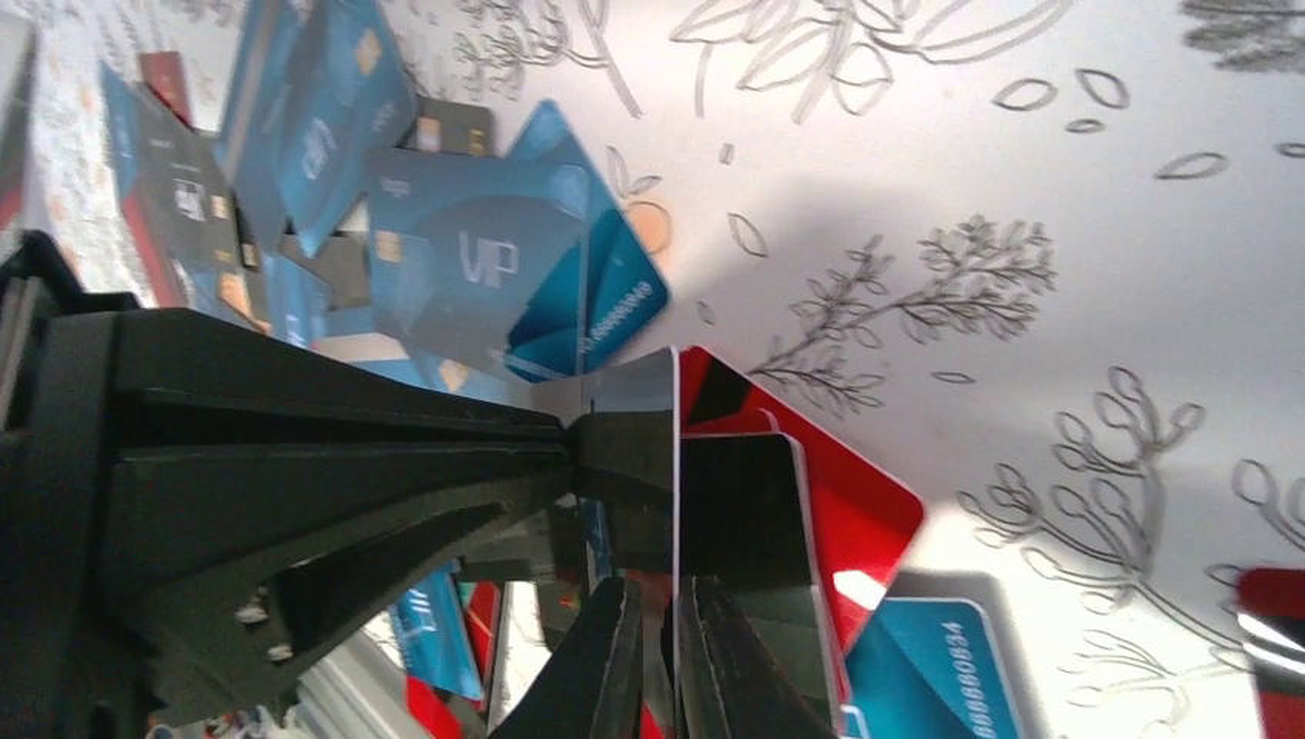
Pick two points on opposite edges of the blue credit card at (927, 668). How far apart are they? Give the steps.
Real span ≈ 2.7 cm
Endpoints: (847, 668), (1005, 668)
Span in the image = 1005 - 847 = 158 px
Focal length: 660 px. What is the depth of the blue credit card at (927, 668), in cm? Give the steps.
Depth = focal length * real span / span in the image = 660 * 2.7 / 158 = 11.3 cm
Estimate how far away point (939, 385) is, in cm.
10.4
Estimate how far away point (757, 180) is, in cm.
11.5
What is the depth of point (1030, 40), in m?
0.085
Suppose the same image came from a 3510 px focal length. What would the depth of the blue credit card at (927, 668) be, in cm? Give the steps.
Depth = focal length * real span / span in the image = 3510 * 2.7 / 158 = 60.0 cm
